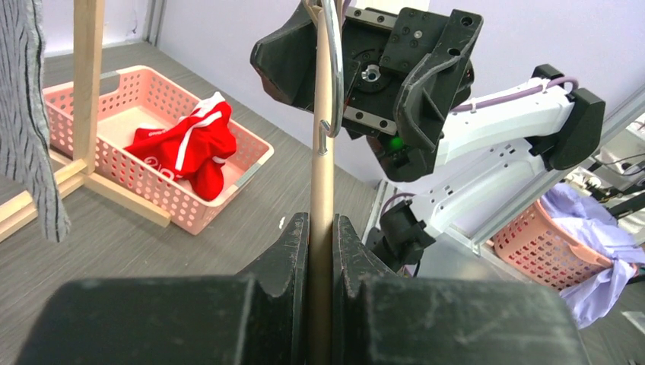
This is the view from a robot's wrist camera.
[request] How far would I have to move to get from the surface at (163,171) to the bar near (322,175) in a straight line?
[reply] Roughly 443 mm in a straight line.
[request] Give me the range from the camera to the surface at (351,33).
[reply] Looks like 267 mm.
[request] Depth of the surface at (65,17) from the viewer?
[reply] Its depth is about 651 mm.
